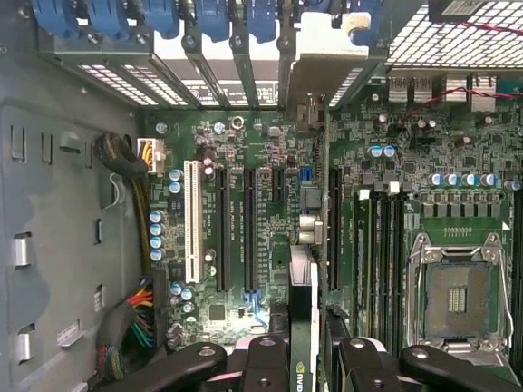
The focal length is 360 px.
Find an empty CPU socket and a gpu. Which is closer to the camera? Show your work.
Empty CPU socket: pixel (457, 296), depth: about 27.1 cm
Gpu: pixel (305, 299), depth: about 13.3 cm
Comparison: 13.3 < 27.1
Closer: gpu
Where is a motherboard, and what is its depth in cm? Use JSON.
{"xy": [271, 162], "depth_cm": 26.3}
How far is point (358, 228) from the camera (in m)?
0.266
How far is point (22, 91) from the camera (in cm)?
14.1
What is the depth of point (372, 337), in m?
0.269
